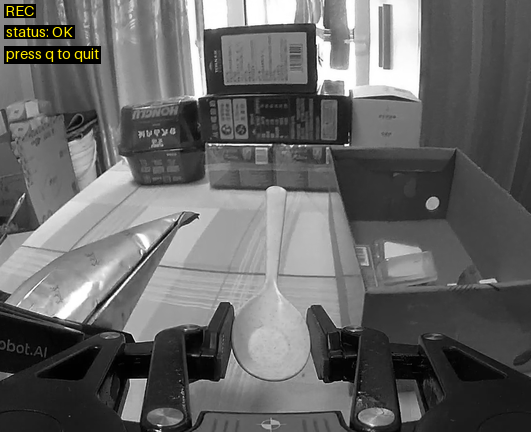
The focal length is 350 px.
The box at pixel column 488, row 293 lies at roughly 9 inches from the camera.
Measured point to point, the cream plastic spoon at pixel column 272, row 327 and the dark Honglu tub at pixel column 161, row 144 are 25 inches apart.
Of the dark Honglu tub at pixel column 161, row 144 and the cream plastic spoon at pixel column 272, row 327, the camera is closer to the cream plastic spoon.
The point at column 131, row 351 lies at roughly 3 inches from the camera.
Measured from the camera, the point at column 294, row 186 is 27 inches away.
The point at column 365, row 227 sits 22 inches from the camera.
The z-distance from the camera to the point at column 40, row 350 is 4 inches.
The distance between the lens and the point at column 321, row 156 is 26 inches.
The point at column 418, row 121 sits 24 inches from the camera.
